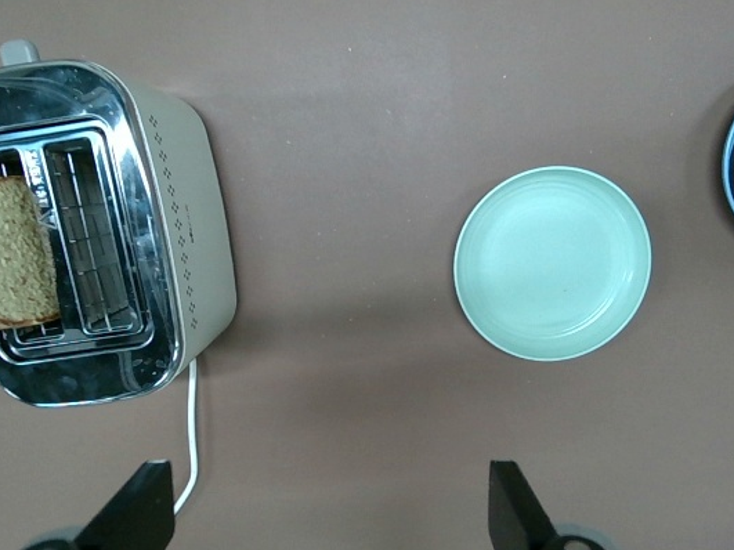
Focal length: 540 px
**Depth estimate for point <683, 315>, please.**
567mm

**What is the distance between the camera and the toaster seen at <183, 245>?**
417mm

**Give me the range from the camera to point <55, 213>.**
378mm

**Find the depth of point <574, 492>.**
604mm

